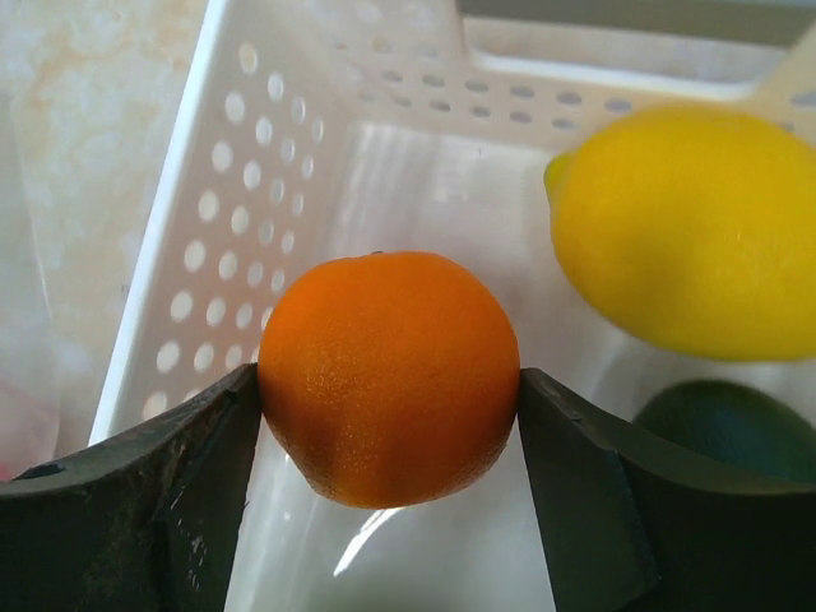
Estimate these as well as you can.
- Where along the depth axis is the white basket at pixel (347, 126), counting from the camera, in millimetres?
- 197mm
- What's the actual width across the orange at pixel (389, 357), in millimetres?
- 67mm
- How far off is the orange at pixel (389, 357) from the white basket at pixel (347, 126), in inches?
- 4.6in
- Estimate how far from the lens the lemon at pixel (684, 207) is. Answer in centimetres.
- 11.8cm
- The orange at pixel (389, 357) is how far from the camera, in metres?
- 0.117m
